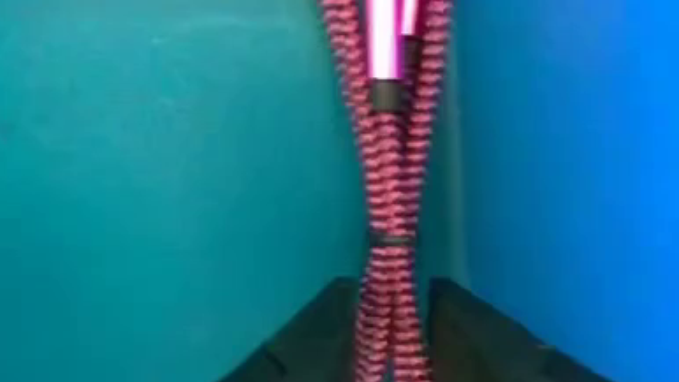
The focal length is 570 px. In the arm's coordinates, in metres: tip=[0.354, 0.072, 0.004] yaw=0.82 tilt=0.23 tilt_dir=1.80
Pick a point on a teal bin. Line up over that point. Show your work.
Teal bin: at (67, 185)
Spot straight below the gripper: (388, 302)
Error right in the picture ≈ -0.062 m
Error up in the picture ≈ 0.022 m
Picture right, in the arm's axes = (cos(yaw), sin(yaw)) = (cos(0.82), sin(0.82)) = (0.682, 0.731)
Picture up, in the arm's axes = (-sin(yaw), cos(yaw)) = (-0.731, 0.682)
Move = error right × picture right + error up × picture up = -0.062 × (0.682, 0.731) + 0.022 × (-0.731, 0.682) = (-0.058, -0.030) m
New position = tip + move = (0.354, 0.072) + (-0.058, -0.030) = (0.296, 0.042) m
Distance to move = √((-0.058)² + (-0.030)²) = 0.065 m
Lined up to begin with (within 0.02 m)? 0.065 ≥ 0.02, so no
